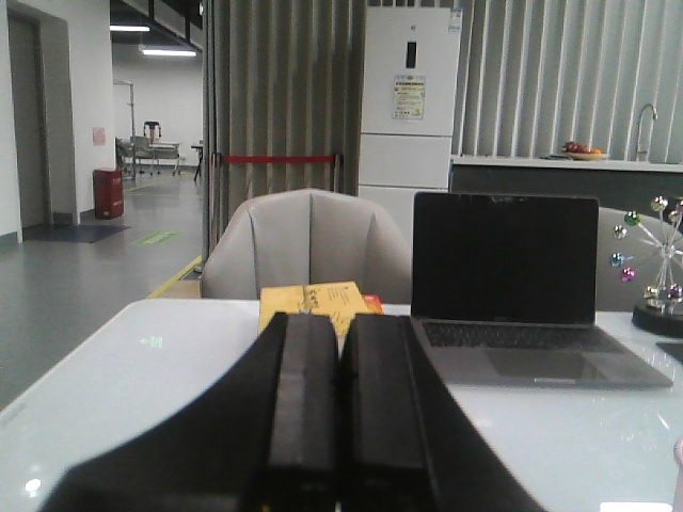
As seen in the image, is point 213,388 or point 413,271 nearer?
point 213,388

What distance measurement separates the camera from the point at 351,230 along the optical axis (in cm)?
121.4

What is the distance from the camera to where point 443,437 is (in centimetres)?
7.6

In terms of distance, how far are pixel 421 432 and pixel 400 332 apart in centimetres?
3.3

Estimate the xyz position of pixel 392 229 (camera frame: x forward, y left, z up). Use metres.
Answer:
(1.208, -0.115, 0.006)

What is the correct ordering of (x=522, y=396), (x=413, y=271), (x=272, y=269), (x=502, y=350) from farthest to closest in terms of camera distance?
(x=272, y=269) → (x=413, y=271) → (x=502, y=350) → (x=522, y=396)

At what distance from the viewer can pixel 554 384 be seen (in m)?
0.654

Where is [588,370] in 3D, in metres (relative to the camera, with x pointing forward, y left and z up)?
(0.684, -0.319, -0.179)

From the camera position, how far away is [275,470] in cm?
6.9

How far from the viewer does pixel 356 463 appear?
0.071 metres

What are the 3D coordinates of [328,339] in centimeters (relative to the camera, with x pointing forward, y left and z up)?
(10.8, 0.3, -2.2)

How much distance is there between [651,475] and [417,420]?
0.524 meters

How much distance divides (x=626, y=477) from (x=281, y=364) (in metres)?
0.512

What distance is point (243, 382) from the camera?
0.087 metres

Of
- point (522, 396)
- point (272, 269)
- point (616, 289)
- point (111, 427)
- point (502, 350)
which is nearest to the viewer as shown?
point (111, 427)

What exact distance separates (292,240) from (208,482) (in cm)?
115.4

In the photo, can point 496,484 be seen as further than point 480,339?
No

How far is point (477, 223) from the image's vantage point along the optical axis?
85.5 centimetres

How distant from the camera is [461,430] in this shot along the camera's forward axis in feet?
0.256

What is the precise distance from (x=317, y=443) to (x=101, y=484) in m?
0.028

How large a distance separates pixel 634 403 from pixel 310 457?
66.5 centimetres

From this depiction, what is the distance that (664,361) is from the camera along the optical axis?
0.742 metres

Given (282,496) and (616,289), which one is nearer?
(282,496)
